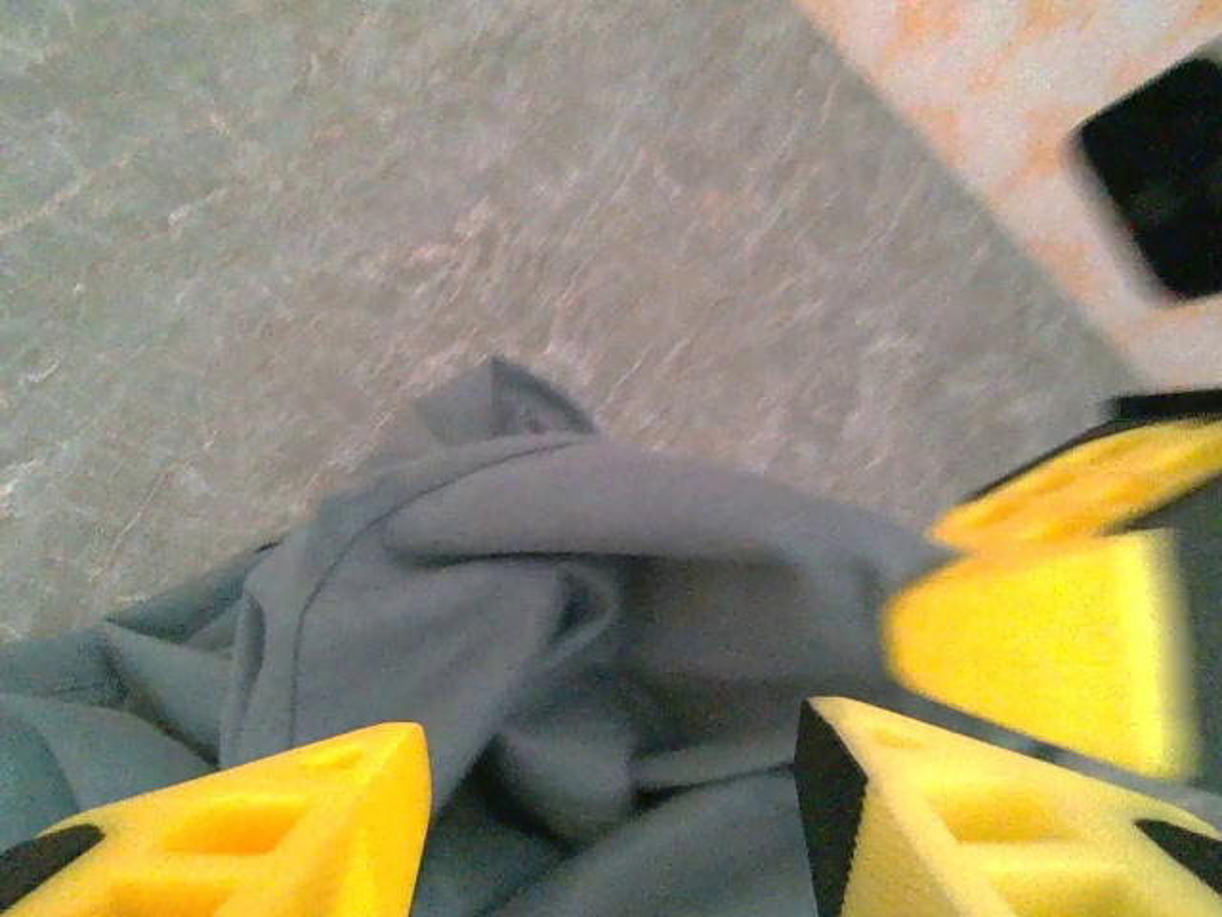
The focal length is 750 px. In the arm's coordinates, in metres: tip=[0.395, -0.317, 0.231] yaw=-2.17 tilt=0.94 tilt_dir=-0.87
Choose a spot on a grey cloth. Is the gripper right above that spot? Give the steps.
Grey cloth: at (604, 621)
Going straight down, the gripper lands at: (426, 787)
Gap right in the picture ≈ 0.022 m
Gap up in the picture ≈ 0.030 m
Picture right, in the arm's axes = (cos(yaw), sin(yaw)) = (cos(-2.17), sin(-2.17)) = (-0.564, -0.826)
Picture up, in the arm's axes = (-sin(yaw), cos(yaw)) = (0.826, -0.564)
Move = gap right × picture right + gap up × picture up = 0.022 × (-0.564, -0.826) + 0.030 × (0.826, -0.564) = (0.012, -0.035) m
New position = tip + move = (0.395, -0.317) + (0.012, -0.035) = (0.407, -0.352) m
Length of the move = √(0.012² + (-0.035)²) = 0.037 m
Lined up (within 0.02 m)? 0.037 ≥ 0.02, so no
